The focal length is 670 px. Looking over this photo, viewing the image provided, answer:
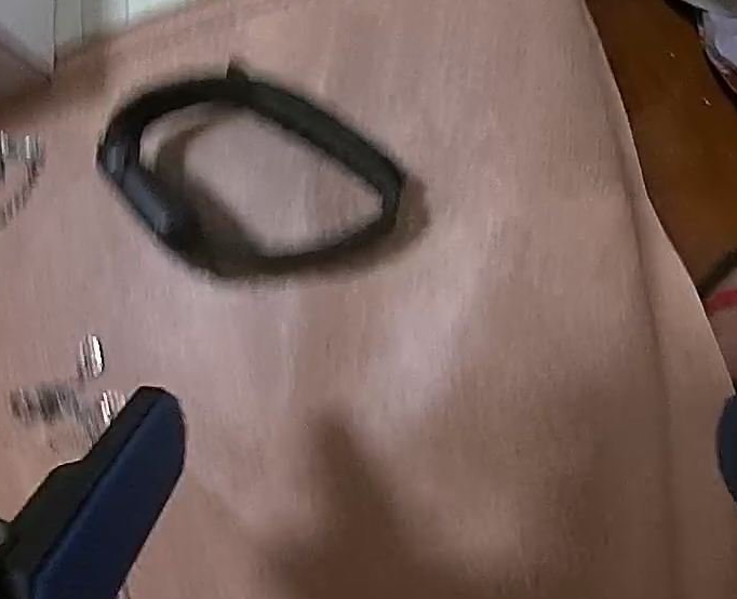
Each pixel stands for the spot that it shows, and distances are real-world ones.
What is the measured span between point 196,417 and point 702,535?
0.147 meters

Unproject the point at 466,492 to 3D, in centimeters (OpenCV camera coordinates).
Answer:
(2.4, 5.0, 16.6)

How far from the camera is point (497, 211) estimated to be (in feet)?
0.557

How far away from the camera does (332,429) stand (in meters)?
0.172

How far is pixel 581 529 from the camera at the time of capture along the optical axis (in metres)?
0.162

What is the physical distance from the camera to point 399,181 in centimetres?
16.4

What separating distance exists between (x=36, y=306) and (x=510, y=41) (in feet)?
0.528

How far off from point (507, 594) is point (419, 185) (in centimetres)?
11.1

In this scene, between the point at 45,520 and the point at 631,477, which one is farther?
the point at 631,477

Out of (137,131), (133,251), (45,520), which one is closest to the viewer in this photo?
(45,520)

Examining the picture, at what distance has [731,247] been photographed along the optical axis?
576mm

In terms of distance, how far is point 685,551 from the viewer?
165 millimetres

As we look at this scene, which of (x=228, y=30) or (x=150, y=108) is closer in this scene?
(x=150, y=108)

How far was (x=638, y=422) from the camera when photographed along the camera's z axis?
16.3 cm

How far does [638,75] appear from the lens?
1.972 feet

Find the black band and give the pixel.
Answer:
[251,176]

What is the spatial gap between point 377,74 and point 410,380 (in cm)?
8.3

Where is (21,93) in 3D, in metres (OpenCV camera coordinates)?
(-0.118, -0.064, 0.194)
